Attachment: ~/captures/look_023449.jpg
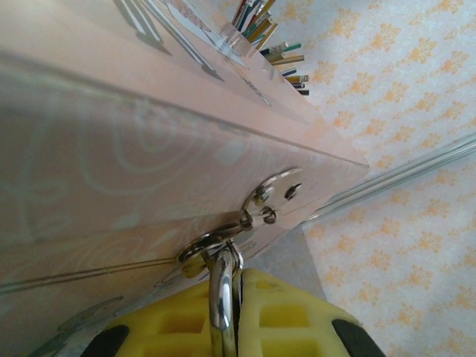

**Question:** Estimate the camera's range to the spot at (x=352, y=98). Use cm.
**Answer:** 64.1 cm

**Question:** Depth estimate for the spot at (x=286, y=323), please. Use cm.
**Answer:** 7.3 cm

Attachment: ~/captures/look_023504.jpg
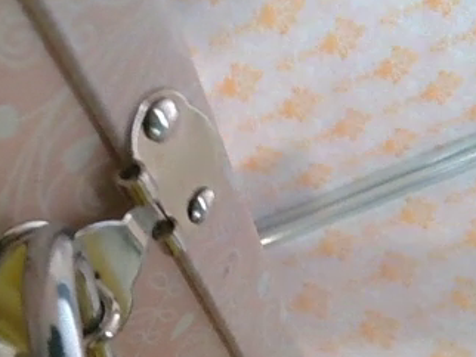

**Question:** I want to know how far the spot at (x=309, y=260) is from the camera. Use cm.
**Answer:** 88.0 cm

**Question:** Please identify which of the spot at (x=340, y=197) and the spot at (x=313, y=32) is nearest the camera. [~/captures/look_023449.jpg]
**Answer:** The spot at (x=313, y=32)

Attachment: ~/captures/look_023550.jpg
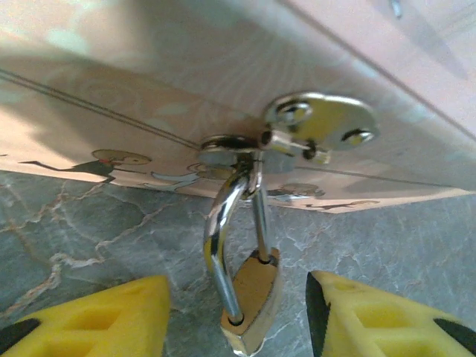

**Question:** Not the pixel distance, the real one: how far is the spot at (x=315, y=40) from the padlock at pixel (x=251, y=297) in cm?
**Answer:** 7.9 cm

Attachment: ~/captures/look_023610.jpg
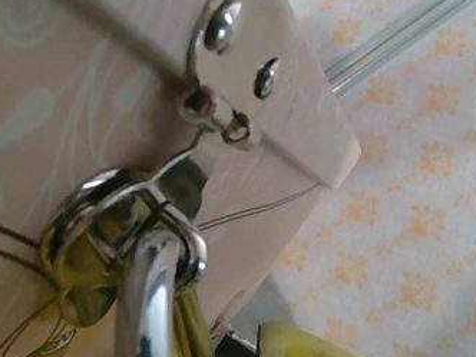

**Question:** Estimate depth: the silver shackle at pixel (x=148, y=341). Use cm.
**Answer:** 6.1 cm

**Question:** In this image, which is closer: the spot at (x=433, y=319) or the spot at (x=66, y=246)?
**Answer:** The spot at (x=66, y=246)

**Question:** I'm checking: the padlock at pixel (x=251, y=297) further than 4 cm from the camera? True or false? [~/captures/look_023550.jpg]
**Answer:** True

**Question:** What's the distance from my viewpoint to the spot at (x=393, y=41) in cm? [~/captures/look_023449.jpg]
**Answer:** 55.8 cm

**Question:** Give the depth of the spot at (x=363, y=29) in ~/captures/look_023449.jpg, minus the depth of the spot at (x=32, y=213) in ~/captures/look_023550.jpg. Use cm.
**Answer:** 45.0 cm

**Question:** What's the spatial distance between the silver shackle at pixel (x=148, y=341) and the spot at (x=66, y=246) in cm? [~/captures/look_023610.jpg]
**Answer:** 1.7 cm

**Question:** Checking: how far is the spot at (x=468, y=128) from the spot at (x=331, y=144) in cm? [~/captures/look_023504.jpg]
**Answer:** 20.8 cm

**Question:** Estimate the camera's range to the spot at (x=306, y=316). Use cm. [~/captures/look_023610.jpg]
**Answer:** 81.2 cm

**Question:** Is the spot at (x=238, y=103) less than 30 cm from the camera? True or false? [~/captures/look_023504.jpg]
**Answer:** False

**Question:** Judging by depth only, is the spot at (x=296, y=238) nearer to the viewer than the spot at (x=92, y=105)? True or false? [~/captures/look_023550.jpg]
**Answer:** False

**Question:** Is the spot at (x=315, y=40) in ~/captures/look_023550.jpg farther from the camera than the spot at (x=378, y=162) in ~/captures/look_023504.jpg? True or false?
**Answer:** False

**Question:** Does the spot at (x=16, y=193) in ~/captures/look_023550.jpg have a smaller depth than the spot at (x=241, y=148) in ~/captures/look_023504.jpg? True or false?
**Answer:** True

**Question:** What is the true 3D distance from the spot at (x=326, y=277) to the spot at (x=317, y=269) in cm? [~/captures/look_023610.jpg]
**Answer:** 1.9 cm

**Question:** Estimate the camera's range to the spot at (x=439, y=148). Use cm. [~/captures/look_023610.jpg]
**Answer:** 80.9 cm

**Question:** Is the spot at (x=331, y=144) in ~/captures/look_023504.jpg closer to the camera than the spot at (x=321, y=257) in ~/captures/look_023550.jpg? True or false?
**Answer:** False

